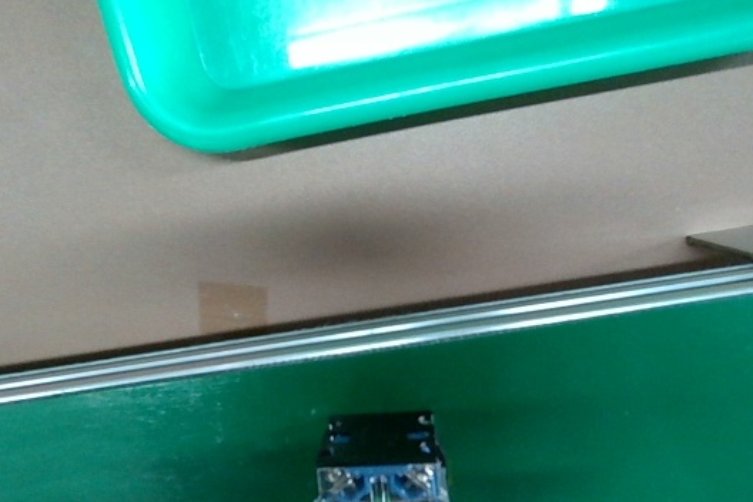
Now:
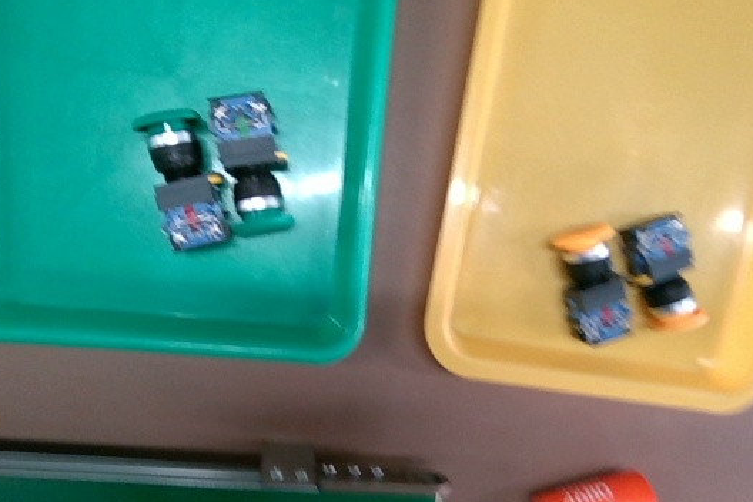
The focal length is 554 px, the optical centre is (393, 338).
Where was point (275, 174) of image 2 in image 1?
out of view
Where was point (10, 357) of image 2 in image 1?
[259, 188]
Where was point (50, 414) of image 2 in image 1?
[337, 269]
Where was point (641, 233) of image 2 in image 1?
out of view
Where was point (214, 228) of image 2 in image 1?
out of view
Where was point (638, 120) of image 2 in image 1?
out of view
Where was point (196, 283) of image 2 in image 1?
out of view
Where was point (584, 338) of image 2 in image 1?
out of view
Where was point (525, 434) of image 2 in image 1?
out of view
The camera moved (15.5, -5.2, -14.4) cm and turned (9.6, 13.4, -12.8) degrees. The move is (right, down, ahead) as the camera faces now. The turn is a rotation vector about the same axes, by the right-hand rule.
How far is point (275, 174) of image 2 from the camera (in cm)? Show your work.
Same point in image 1: out of view, so can't triangulate
Estimated depth ≈ 35.6 cm
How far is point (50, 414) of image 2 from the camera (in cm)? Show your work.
Same point in image 1: (337, 269)
Lens distortion: small
Corrected for the turn = (337, 269) rotated by (-9.6, -13.4, 12.8) degrees = (210, 335)
Disparity in x = 210 - 50 = 160 px
Pixels from centre = 210 - 393 = -183 px
Depth = (focal length · move right - pixels from centre · move ahead) / disparity = (554 · 15.5 - (-183) · (-14.4)) / 160 = (8587 - 2635.2) / 160 = 5951.8 / 160 = 37.2 cm
